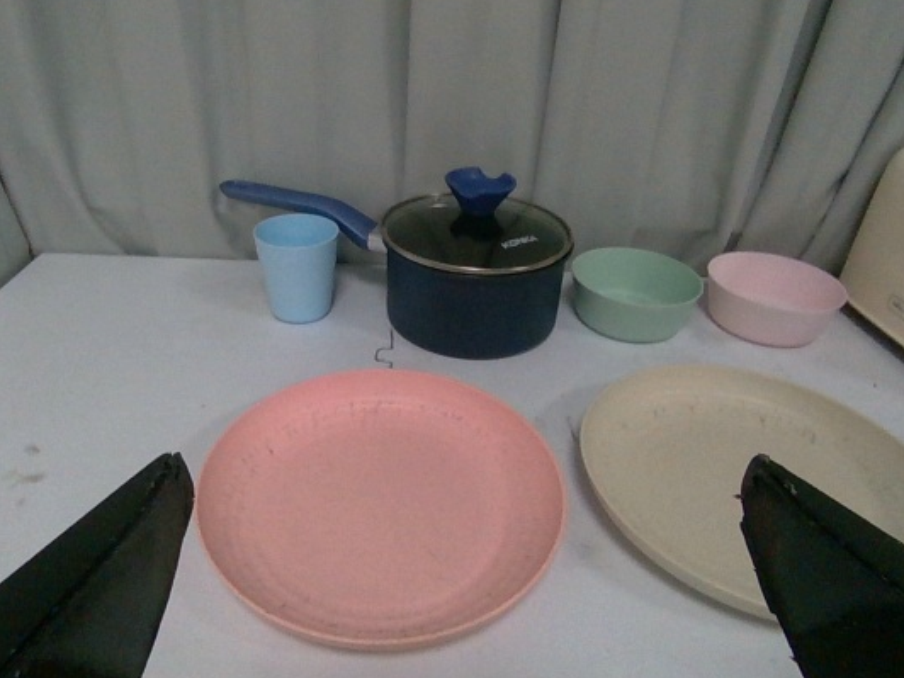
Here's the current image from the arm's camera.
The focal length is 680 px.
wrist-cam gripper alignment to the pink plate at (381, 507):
left by 1.4 centimetres / down by 25.4 centimetres
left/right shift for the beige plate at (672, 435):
right by 19.8 centimetres
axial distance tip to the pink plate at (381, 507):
23.9 centimetres
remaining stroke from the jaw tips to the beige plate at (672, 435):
30.9 centimetres
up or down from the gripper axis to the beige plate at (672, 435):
down
